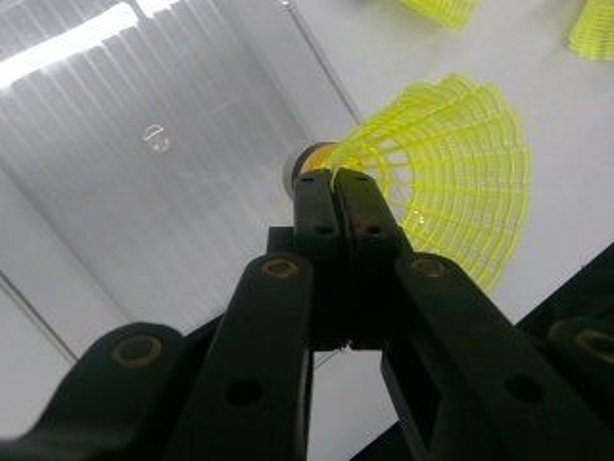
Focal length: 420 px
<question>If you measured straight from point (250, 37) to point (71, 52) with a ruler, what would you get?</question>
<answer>9.5 centimeters</answer>
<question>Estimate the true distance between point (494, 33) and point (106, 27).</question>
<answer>24.0 centimeters</answer>
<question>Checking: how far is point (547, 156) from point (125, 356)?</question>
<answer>31.9 centimeters</answer>
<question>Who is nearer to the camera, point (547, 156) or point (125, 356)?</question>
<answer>point (125, 356)</answer>
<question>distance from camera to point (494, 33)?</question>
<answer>27.7 centimeters</answer>
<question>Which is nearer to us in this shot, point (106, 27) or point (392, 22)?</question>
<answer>point (106, 27)</answer>
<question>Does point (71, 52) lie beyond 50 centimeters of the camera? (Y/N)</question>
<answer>N</answer>
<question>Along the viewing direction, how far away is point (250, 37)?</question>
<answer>23.8 centimeters</answer>
